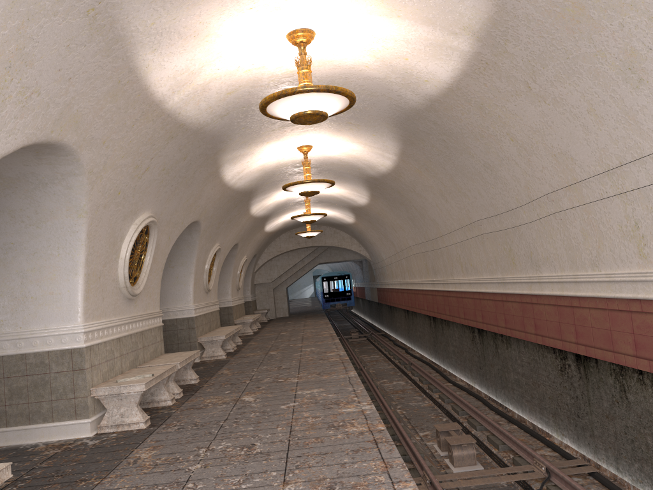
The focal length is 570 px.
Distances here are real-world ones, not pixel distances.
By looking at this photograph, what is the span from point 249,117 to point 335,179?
20.0ft

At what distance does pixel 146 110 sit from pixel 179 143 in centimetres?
145

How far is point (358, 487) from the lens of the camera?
3857 millimetres

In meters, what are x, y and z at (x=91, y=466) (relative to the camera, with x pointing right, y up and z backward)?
(-2.08, -1.97, -5.02)

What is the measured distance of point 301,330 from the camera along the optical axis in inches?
707

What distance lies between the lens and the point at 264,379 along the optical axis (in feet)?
29.3

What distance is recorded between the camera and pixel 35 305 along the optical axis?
6279mm

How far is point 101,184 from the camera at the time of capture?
609cm

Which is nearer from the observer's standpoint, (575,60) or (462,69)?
(575,60)

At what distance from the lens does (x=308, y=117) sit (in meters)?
5.72

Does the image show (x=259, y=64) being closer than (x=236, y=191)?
Yes

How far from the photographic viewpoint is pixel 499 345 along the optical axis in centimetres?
969

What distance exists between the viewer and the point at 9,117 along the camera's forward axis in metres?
4.09

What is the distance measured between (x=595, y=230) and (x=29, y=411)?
6343 millimetres

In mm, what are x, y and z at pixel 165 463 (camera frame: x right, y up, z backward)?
(-1391, -1887, -4885)

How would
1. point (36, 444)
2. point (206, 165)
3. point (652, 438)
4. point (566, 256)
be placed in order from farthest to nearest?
point (206, 165) > point (566, 256) > point (36, 444) > point (652, 438)

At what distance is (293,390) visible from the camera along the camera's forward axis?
7729 millimetres

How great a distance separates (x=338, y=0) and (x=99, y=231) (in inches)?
145

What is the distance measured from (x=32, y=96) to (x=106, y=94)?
919 mm

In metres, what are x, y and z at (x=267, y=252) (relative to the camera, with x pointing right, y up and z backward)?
(-2.60, -0.35, -24.92)

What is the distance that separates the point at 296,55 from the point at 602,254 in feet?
12.9

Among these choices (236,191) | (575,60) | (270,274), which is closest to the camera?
(575,60)
